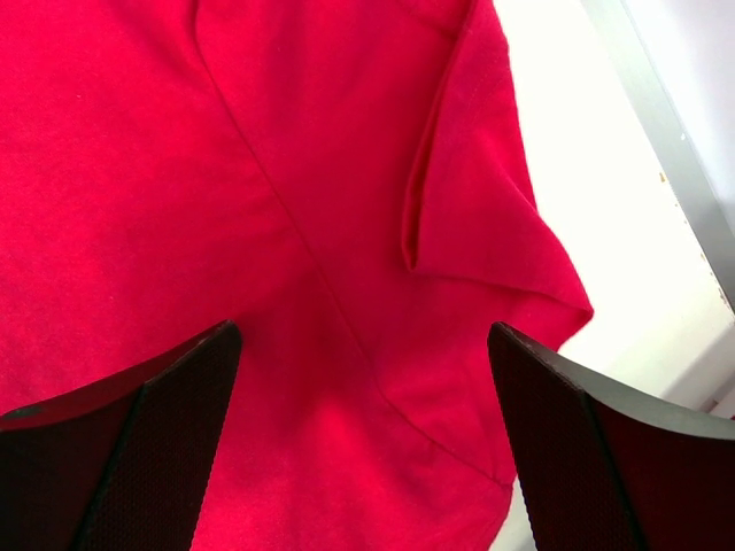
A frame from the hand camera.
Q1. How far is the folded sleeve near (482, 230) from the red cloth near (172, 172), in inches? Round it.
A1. Straight line: 4 in.

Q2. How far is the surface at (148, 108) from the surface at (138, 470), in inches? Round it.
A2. Straight line: 4 in.

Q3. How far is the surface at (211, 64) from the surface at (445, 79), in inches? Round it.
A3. Straight line: 3 in.

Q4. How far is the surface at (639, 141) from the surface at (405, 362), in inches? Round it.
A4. Straight line: 5 in.

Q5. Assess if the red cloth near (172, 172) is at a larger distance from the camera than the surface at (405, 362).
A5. No.

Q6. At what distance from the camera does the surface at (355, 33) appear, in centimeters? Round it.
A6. Its depth is about 14 cm.

